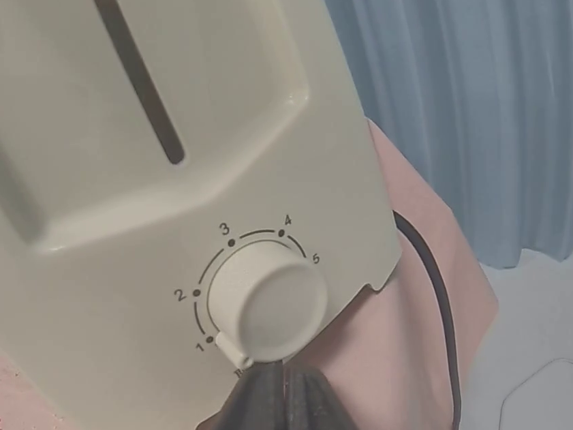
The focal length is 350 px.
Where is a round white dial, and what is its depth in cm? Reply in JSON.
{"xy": [267, 296], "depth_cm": 8.0}
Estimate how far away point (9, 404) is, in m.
0.123
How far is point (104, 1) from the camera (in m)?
0.068
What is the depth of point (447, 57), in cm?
76.9
